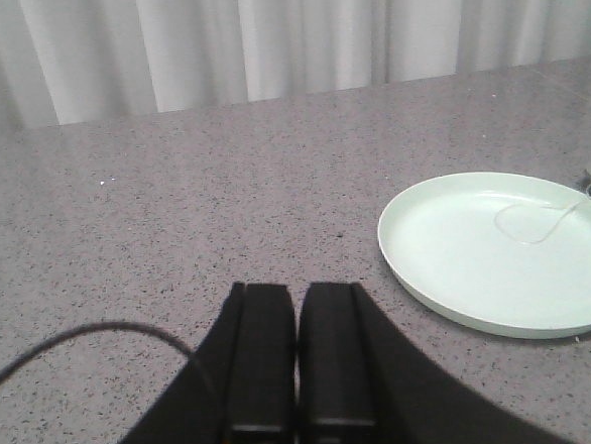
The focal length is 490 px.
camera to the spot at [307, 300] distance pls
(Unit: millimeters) 110 millimeters
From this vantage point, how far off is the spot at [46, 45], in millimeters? 616 millimeters
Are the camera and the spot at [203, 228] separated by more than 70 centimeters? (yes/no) No
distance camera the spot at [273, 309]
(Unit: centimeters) 10.3 centimeters
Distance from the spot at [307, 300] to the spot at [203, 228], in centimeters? 34.1 centimeters
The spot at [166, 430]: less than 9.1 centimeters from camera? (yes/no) Yes
